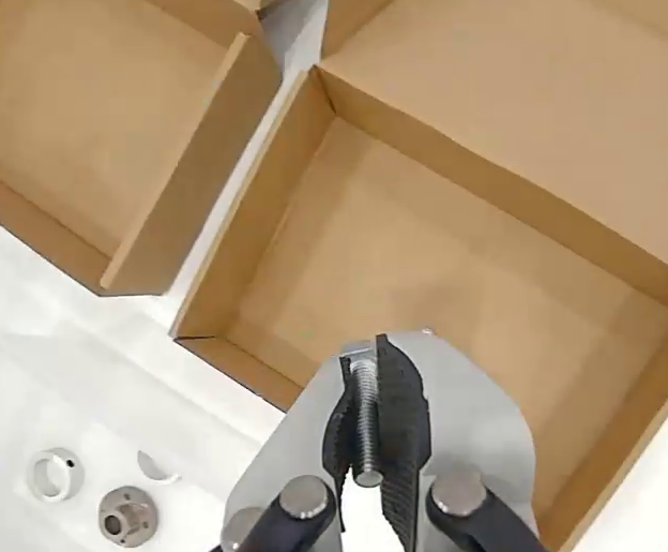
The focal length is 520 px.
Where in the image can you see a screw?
(362, 421)

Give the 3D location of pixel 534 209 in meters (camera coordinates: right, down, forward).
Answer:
(0.135, -0.046, 0.356)

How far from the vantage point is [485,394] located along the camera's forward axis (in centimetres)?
10.1

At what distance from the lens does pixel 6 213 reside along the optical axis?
459 millimetres

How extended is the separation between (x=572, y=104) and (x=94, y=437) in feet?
1.589

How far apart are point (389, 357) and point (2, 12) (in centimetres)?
57.7

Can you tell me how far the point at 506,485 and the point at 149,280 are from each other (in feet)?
1.286

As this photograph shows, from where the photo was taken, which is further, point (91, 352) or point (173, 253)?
point (91, 352)

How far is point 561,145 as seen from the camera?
0.338 m

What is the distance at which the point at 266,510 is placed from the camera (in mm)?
83

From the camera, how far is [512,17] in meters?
0.406

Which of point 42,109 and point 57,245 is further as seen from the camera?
point 42,109

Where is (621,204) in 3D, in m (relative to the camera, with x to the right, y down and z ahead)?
(0.178, -0.047, 0.314)

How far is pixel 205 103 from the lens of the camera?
0.391 meters

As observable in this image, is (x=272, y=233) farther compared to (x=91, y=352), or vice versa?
(x=91, y=352)

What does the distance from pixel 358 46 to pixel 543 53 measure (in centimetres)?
13.6

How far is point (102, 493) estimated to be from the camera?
0.478 metres

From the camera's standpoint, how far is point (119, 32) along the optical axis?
1.631 ft
